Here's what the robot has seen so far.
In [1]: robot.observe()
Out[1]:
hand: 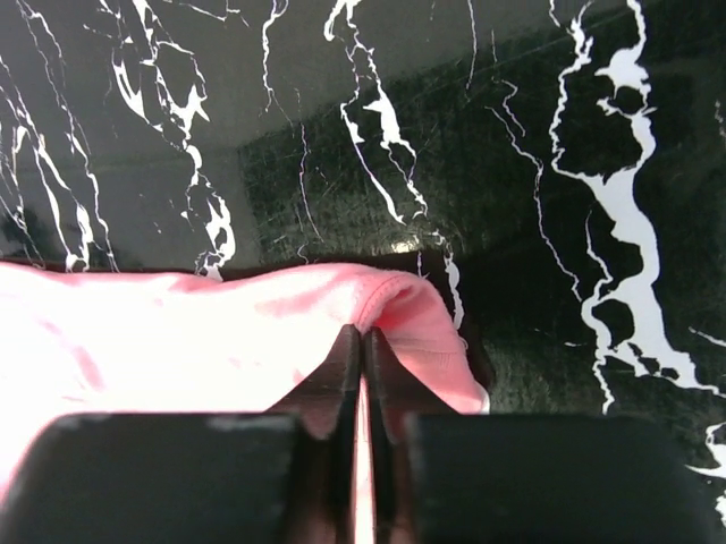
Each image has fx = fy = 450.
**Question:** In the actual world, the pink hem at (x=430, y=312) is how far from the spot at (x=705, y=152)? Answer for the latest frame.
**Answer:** Around 8.3 centimeters

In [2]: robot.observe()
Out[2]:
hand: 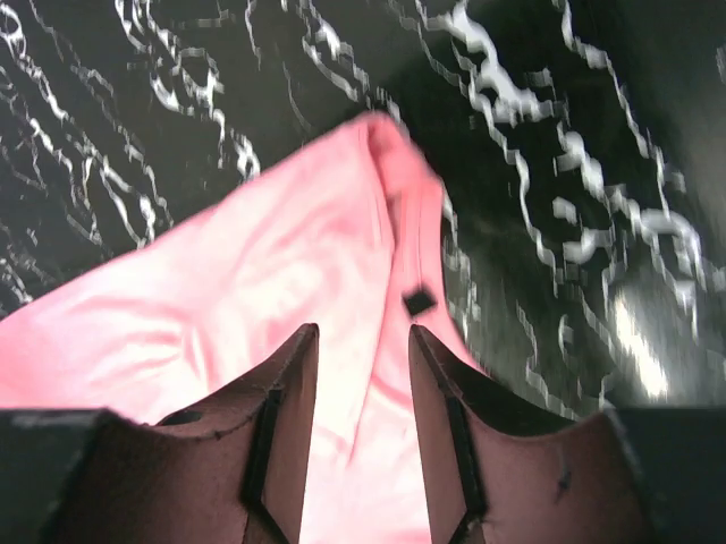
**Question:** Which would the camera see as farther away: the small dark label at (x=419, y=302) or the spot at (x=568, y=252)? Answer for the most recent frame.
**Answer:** The small dark label at (x=419, y=302)

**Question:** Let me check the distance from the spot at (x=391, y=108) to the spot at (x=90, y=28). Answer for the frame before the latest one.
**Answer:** Around 15.3 centimeters

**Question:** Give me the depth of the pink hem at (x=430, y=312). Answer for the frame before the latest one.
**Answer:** Around 14.6 centimeters

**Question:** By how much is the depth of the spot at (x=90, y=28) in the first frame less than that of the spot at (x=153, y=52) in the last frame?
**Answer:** 9.2 centimeters

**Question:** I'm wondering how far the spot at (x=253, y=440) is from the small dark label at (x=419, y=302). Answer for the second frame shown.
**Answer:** Around 20.2 centimeters

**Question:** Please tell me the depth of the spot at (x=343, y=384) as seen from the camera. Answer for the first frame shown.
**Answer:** Around 9.4 centimeters

